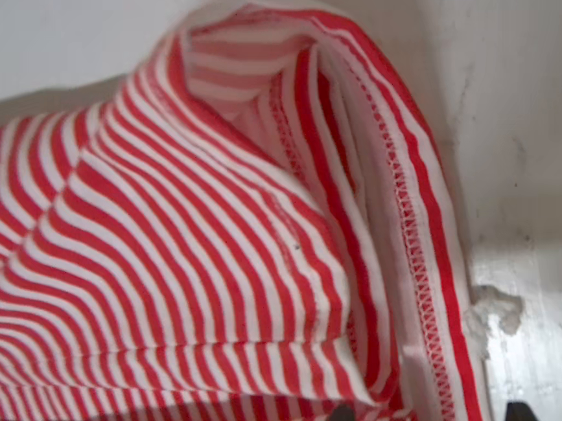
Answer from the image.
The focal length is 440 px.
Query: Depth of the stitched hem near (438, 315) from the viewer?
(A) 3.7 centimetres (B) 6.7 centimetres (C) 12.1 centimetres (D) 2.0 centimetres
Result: C
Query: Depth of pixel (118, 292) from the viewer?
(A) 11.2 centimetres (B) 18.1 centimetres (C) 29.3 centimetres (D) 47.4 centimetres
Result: B
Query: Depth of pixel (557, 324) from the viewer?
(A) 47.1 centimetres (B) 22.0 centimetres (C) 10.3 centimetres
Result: C
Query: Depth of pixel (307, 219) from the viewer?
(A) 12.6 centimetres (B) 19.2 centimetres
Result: A
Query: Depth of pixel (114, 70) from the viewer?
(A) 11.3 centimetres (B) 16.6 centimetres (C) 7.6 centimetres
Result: B
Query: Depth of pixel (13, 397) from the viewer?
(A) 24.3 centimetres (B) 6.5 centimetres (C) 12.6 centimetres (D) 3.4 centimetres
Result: A
